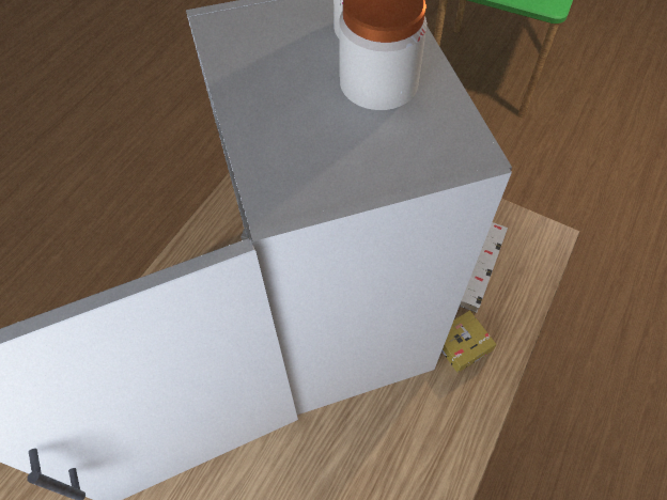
- Does the spot at (527, 384) lie farther from the camera than the box located at (466, 342)? (Y/N)
- Y.
- How far does the camera sit from the spot at (526, 193)? No need to be exact. Don't use digits.
- Two hundred four centimetres.
- How far from the camera would you say the jar located at (382, 43) is? No need to be exact. Don't use digits.
- Forty-eight centimetres.
